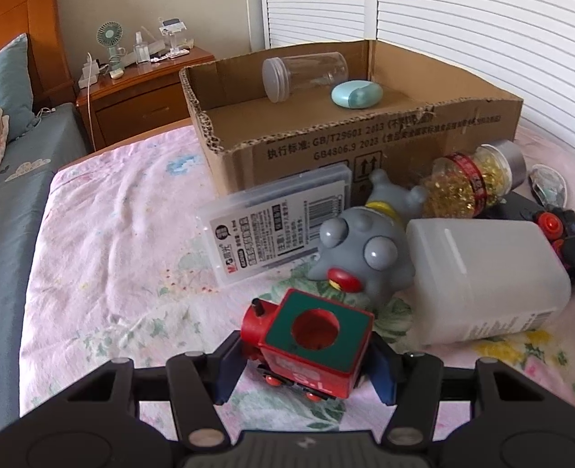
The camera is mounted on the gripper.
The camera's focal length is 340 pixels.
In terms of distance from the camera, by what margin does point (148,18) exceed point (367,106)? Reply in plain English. Roughly 73.9 centimeters farther from the camera.
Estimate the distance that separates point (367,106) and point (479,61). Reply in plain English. 36.7 centimeters
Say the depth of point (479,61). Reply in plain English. 49.4 centimeters or so.
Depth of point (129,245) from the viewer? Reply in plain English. Approximately 22.8 centimeters.
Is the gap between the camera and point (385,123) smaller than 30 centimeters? yes
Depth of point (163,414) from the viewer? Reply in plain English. It's about 13.7 centimeters away.
